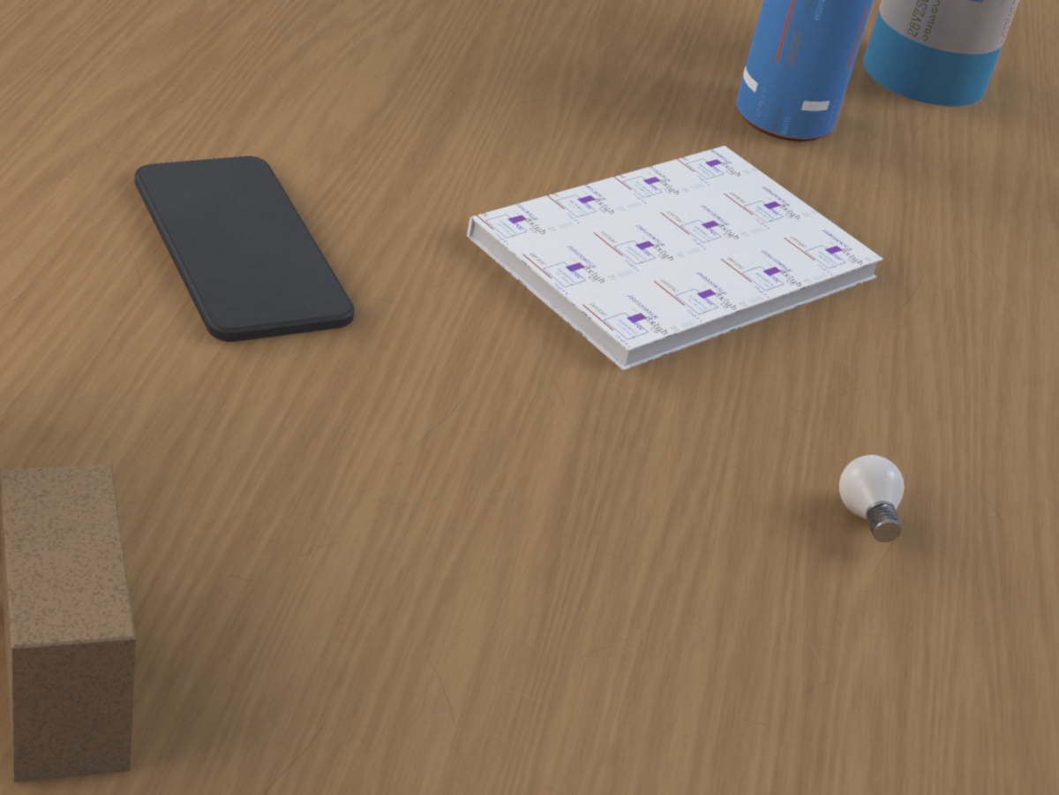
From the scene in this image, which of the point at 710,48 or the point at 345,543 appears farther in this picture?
the point at 710,48

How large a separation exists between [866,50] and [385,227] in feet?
1.447

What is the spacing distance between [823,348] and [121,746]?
0.461 m

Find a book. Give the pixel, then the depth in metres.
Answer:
(672,253), 0.973 metres

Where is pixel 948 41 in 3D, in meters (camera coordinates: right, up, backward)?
(0.280, 0.237, -1.177)

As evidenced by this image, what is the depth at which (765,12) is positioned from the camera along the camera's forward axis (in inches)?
43.21

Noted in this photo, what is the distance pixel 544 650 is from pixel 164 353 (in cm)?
25.0

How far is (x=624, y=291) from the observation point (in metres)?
0.935

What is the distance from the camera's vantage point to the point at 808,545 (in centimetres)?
81.9

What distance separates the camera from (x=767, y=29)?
1097mm

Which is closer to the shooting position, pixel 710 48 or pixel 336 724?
pixel 336 724

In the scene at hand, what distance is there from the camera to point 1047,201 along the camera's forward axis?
112.3 cm

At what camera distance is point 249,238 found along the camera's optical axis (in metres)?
0.926

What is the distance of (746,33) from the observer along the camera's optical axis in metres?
1.246

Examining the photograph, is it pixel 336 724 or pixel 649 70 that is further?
pixel 649 70

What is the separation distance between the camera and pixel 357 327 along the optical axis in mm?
894

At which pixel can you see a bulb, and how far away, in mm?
(874, 494), 820 mm

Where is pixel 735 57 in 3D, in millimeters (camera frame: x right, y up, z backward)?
(142, 233, -1211)

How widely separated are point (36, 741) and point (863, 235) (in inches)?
23.86
